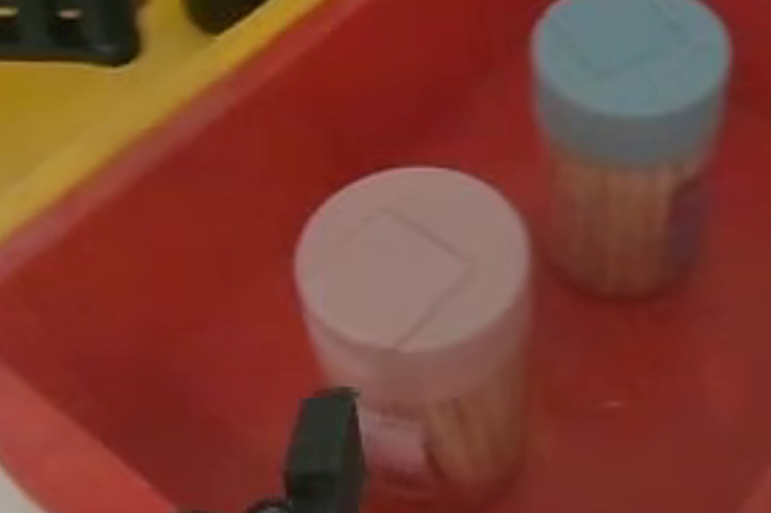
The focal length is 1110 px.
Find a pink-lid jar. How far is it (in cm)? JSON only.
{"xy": [416, 256], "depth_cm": 23.5}
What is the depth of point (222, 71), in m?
0.291
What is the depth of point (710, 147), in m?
0.288
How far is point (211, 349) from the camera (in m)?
0.314
